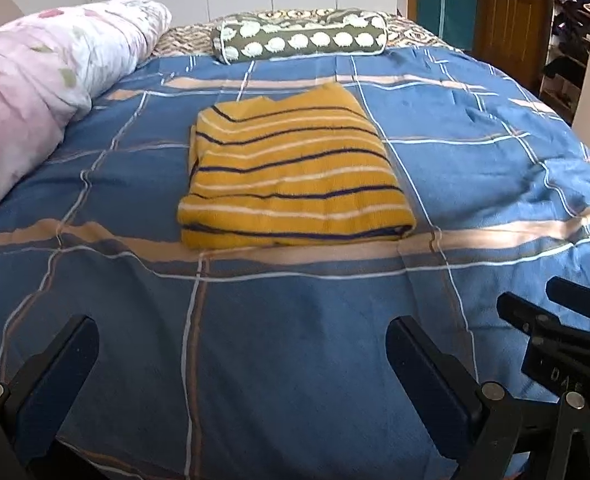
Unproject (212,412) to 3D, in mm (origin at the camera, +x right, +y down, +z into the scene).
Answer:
(-50, 113, 197)

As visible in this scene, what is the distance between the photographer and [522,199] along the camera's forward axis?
0.339 m

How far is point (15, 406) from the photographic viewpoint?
0.052 metres

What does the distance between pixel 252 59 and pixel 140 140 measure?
37.0 cm

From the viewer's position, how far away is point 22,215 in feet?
1.086

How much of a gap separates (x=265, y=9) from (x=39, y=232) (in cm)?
218.3

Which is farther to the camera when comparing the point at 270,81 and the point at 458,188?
the point at 270,81

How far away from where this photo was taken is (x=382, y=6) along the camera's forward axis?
74.71 inches

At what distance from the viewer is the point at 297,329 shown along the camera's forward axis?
0.241 metres

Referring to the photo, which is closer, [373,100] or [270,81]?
[373,100]

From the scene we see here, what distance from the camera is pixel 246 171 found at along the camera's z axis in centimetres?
32.1

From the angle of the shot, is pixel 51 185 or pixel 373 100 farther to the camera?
pixel 373 100

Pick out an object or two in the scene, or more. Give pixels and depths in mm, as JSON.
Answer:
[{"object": "green dotted bolster pillow", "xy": [302, 39], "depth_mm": 678}, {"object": "blue plaid bed cover", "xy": [302, 324], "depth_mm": 245}]

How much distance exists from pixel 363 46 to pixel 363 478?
810 mm

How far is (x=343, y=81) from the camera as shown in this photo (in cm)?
58.8

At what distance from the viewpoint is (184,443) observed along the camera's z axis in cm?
18.3

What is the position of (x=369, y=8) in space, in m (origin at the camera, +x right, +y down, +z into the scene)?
(0.576, -1.558, 1.908)

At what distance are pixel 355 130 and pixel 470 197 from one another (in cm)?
15.2
